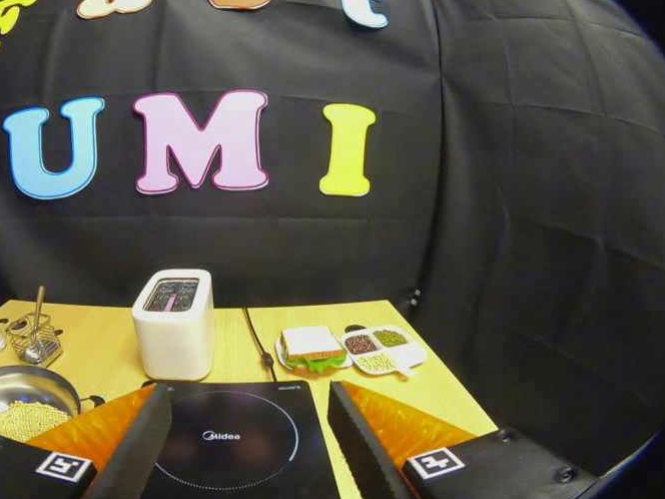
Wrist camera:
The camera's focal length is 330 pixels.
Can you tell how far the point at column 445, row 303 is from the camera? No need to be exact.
45 inches
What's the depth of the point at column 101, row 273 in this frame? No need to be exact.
32 inches
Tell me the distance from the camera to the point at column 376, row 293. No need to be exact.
46 inches
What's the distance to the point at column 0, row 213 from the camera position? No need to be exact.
23 inches
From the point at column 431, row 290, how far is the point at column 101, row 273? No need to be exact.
45 inches
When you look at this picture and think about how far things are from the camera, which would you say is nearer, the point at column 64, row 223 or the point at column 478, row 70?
The point at column 64, row 223
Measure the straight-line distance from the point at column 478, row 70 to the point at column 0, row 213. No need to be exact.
67 inches
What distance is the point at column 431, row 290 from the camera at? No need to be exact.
47 inches
